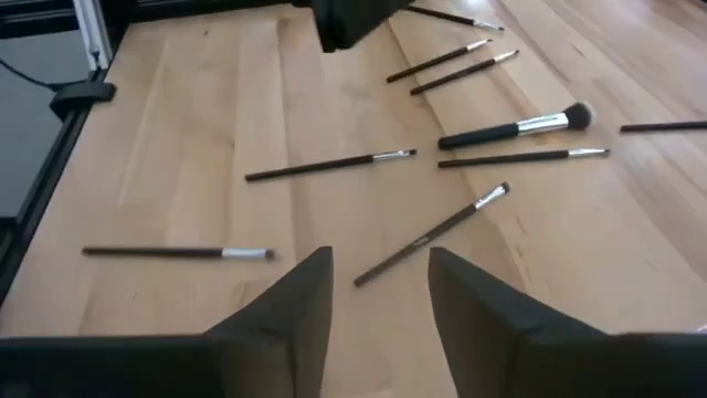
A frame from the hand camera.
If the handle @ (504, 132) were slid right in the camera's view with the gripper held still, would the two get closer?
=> No.
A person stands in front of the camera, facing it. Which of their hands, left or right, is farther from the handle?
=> Right.
